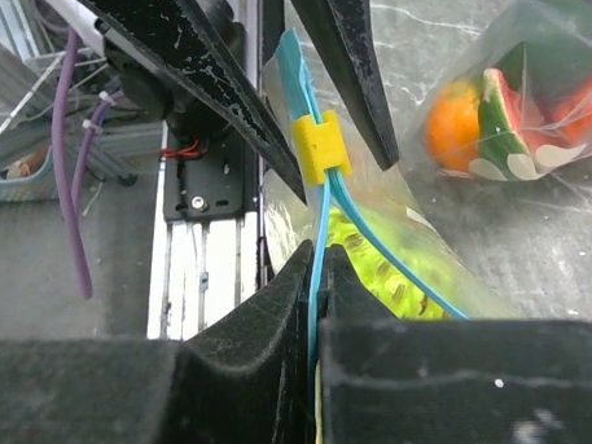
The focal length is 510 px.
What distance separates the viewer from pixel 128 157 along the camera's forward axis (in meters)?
1.307

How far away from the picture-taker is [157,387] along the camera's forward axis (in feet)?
0.109

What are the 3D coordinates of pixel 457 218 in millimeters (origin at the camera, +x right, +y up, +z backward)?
(131, 3, -402)

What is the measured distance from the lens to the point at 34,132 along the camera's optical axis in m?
1.011

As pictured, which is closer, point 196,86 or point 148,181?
point 196,86

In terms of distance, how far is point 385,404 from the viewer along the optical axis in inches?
1.37

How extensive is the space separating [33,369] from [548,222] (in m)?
0.415

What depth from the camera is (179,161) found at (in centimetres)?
45.3

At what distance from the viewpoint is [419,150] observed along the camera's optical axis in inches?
16.71

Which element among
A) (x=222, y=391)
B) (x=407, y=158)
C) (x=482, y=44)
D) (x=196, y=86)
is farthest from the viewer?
(x=407, y=158)

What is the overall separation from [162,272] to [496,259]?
0.878ft

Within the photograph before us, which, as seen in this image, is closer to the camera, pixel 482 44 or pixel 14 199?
pixel 482 44

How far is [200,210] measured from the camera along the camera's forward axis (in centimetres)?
43.4

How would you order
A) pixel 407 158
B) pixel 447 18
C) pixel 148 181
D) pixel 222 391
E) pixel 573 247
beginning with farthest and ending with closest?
1. pixel 148 181
2. pixel 447 18
3. pixel 407 158
4. pixel 573 247
5. pixel 222 391

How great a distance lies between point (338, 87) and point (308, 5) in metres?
0.024

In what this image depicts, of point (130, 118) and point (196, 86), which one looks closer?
point (196, 86)

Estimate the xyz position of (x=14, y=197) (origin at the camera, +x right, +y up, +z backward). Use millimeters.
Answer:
(-735, 67, -1399)

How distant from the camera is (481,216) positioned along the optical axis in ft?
1.308

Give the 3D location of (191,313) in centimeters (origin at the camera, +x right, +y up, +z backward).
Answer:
(-8.2, -7.2, -41.6)

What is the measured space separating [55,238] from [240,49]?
108.9 centimetres

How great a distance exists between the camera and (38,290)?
4.412 ft

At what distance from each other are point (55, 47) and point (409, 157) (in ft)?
2.970

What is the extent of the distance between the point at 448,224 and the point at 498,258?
46 mm
